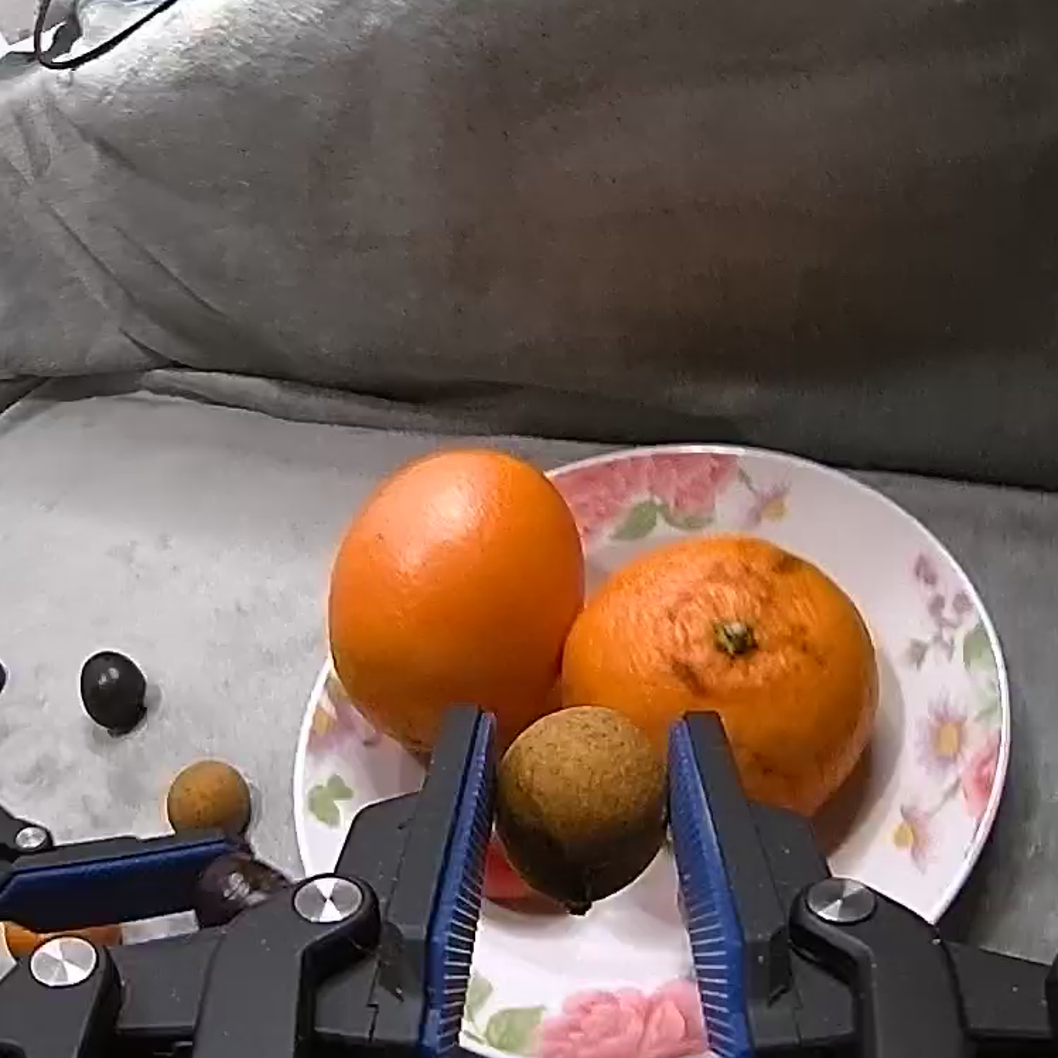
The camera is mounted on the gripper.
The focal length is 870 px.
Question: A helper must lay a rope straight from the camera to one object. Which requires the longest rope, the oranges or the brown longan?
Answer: The oranges.

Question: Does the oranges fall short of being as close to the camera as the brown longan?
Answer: Yes.

